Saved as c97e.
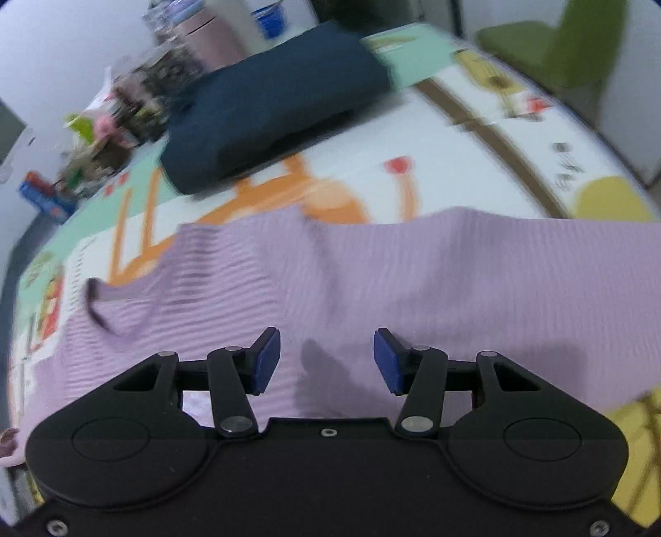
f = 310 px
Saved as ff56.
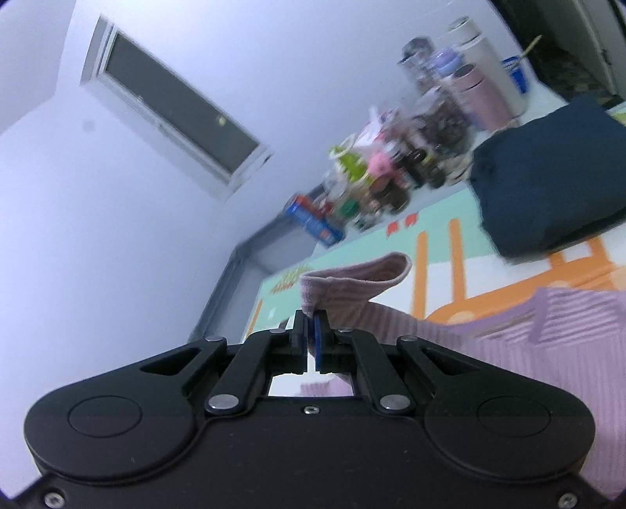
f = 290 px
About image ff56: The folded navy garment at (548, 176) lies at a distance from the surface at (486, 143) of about 14.8 centimetres.
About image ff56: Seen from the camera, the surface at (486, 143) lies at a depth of 41.2 centimetres.
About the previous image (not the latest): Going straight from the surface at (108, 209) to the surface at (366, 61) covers 48.3 centimetres.
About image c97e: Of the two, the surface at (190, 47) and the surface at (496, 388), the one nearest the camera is the surface at (496, 388).
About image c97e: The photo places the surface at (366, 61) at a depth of 26.7 centimetres.
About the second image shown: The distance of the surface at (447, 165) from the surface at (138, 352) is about 176.0 centimetres.
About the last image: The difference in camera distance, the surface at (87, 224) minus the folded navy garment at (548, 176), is 110.9 centimetres.
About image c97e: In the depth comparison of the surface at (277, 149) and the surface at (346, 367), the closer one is the surface at (346, 367).
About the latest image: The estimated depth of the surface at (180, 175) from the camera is 186.1 centimetres.
